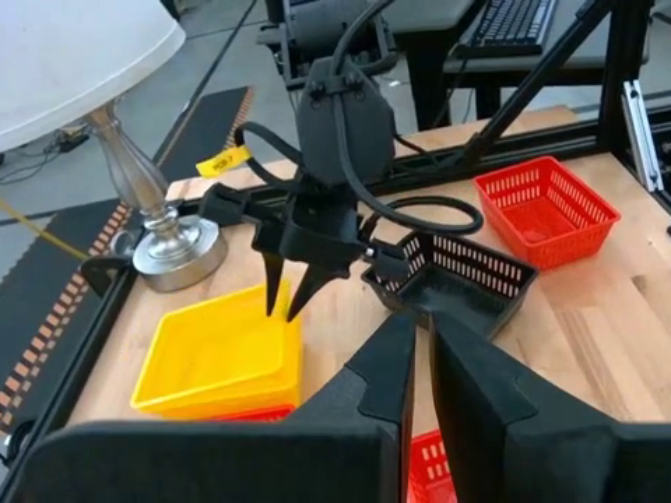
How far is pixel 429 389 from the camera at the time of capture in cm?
42.5

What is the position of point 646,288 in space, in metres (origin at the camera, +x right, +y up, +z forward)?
(0.327, -0.039, 0.444)

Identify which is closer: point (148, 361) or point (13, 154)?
point (148, 361)

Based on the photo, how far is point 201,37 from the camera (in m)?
5.33

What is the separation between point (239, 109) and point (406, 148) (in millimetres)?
2838

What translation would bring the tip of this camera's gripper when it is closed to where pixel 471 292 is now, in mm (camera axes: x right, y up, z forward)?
(135, -27, 394)

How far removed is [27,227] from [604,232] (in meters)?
3.21

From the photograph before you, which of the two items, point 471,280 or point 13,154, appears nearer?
point 471,280

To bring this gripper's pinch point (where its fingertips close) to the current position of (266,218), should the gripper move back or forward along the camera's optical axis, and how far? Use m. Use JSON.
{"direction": "forward", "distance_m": 0.273}

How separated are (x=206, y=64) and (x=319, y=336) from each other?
14.922 ft

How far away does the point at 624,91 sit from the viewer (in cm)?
57.6

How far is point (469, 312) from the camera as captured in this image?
48.2cm

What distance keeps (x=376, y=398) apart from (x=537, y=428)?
0.02 m

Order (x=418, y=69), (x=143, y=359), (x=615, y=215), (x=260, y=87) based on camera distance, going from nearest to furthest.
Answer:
1. (x=615, y=215)
2. (x=143, y=359)
3. (x=418, y=69)
4. (x=260, y=87)

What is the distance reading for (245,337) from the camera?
1.678ft

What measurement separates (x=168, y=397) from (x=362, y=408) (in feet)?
1.30

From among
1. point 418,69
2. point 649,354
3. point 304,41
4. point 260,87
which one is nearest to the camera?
point 304,41

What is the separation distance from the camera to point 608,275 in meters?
0.47

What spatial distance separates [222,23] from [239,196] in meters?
5.92

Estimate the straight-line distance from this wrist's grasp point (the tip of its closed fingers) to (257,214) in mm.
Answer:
291

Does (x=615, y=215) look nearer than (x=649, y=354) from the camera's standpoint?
No

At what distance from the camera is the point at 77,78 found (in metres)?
0.42

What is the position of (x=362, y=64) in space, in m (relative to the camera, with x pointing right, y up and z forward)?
(0.019, 0.128, 0.311)

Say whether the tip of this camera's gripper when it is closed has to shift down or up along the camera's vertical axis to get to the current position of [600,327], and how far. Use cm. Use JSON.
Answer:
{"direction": "down", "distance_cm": 5.6}

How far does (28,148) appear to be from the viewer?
3945 millimetres

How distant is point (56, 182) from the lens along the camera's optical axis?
328.7cm

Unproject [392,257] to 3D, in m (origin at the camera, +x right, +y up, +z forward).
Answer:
(0.049, -0.005, 0.383)
